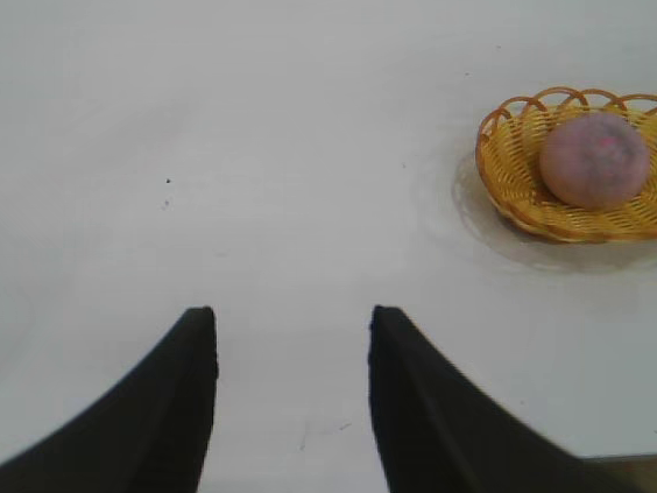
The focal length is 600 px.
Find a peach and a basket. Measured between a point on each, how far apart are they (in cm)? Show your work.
Peach: pixel (594, 161), depth ~ 37.0 cm
Basket: pixel (511, 183), depth ~ 39.6 cm
Gap in the image plane ~ 4.2 cm
Depth gap = 39.6 - 37.0 = 2.6 cm
Distance = sqrt(gap in the image plane**2 + depth gap**2) = sqrt(4.2**2 + 2.6**2) = 4.9 cm
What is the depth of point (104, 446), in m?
0.07
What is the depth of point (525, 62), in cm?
52.6
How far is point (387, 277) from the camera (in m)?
0.40
